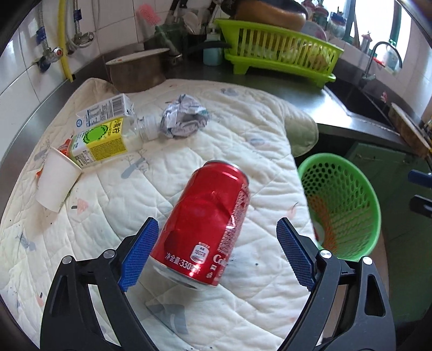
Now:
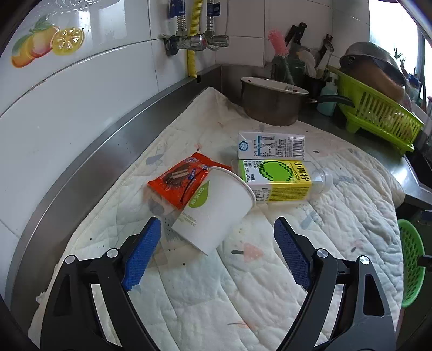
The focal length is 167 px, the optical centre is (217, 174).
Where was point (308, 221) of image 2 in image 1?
[130, 170]
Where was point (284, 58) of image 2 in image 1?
[159, 26]
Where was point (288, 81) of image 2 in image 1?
[167, 45]
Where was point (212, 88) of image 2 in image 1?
[91, 78]
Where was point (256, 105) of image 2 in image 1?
[118, 81]
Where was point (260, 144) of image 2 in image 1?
[89, 116]
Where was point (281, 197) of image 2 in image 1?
[104, 154]
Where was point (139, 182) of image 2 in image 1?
[33, 175]
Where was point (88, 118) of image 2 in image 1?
out of view
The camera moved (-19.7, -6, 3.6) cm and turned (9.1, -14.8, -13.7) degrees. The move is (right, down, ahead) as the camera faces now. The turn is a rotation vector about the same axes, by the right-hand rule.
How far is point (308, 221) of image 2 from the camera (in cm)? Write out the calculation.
Match in image 1: (130, 170)
Lens distortion: too large to triangulate
Estimated depth ≈ 20.7 cm
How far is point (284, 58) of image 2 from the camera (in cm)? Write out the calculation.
Match in image 1: (159, 26)
Lens distortion: too large to triangulate
Estimated depth ≈ 41.5 cm
